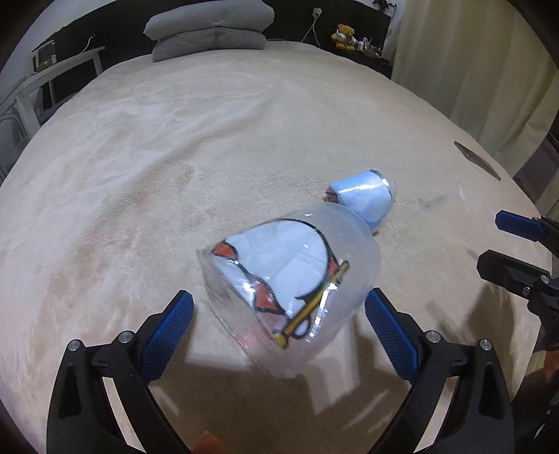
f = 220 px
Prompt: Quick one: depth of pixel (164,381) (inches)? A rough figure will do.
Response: Roughly 3 in

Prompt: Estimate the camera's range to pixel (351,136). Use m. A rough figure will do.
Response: Roughly 0.25 m

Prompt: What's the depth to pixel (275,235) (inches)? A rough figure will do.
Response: Roughly 3 in

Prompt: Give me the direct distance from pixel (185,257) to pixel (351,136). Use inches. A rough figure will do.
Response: Roughly 9 in

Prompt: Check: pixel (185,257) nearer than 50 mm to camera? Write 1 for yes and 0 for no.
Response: 0

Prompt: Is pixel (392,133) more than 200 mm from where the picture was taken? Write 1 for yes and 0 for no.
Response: 1

